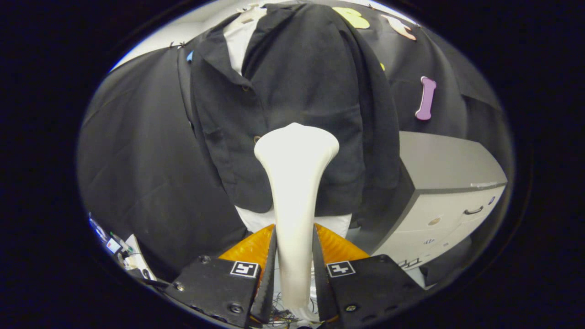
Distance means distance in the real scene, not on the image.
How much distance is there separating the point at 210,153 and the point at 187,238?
93.2 cm

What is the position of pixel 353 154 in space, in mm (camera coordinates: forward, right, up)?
(221, 91, 22)

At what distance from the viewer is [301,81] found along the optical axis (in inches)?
7.25

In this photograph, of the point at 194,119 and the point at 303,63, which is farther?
the point at 194,119

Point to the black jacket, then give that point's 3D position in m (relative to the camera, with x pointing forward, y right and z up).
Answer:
[297,109], at (0.204, 0.001, 0.096)

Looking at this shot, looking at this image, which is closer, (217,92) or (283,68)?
(283,68)

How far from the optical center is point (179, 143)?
2.213 ft

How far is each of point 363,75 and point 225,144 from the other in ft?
0.99

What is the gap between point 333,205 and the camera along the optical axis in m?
0.26

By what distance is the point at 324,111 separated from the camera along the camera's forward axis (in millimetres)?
196

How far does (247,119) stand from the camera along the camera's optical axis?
23.6 cm

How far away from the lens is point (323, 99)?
0.627ft

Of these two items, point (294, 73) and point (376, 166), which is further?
point (376, 166)

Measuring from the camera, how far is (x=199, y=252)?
2.447 feet

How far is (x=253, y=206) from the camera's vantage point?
30.5 cm

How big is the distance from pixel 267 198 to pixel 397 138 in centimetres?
27.3

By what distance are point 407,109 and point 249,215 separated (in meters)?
0.81

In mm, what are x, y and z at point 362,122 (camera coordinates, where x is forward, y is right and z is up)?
(206, 103, 78)
